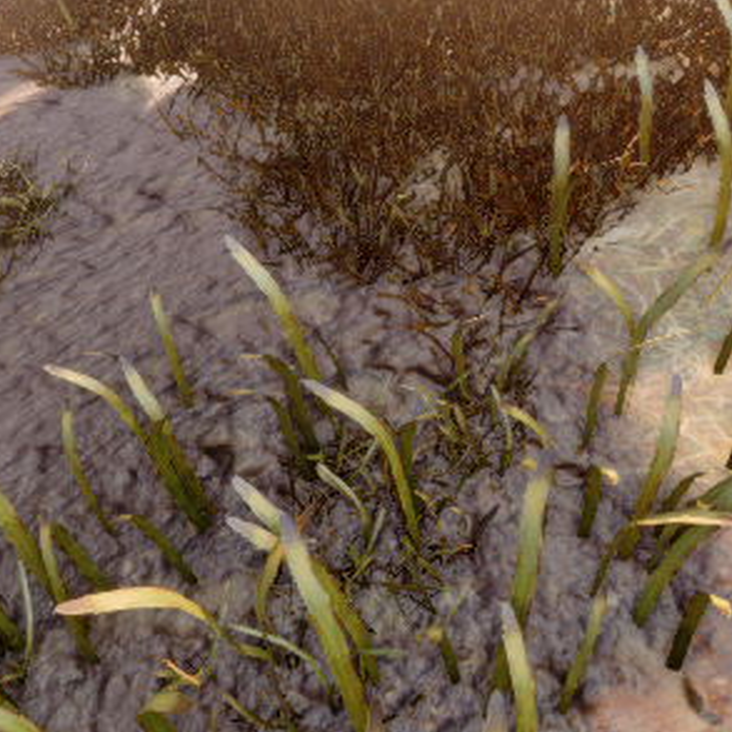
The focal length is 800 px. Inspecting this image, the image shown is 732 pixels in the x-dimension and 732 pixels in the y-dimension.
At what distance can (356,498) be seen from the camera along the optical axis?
11.3 feet

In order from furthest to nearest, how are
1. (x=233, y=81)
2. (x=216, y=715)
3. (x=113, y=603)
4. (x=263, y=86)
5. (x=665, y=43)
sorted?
1. (x=233, y=81)
2. (x=263, y=86)
3. (x=665, y=43)
4. (x=216, y=715)
5. (x=113, y=603)

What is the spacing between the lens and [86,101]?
29.5 feet

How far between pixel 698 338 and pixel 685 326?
0.11 meters

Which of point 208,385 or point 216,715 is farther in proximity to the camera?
point 208,385

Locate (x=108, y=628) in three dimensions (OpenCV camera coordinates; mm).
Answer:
(-1107, 1124, 3510)

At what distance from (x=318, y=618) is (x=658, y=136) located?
4.57 m

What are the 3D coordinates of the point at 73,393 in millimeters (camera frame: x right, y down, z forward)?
(-1774, 158, 4896)

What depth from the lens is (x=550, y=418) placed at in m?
3.97

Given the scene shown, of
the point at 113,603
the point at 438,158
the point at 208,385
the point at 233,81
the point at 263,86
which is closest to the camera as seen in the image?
the point at 113,603

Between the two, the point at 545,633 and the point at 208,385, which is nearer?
the point at 545,633

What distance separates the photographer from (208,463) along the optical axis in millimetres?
4157

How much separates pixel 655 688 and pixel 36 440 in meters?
3.47

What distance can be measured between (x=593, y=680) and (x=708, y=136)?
12.4ft

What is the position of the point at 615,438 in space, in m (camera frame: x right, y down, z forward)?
(1.21, 0.34, 3.87)

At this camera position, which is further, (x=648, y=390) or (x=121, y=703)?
(x=648, y=390)

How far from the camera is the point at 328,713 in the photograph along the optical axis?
303cm

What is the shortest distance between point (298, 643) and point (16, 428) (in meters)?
2.45

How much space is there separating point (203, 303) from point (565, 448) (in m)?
2.67

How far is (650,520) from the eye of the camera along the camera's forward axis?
8.77ft

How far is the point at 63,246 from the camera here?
644 cm

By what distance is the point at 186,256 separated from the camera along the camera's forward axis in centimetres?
589

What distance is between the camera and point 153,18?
9.70 meters
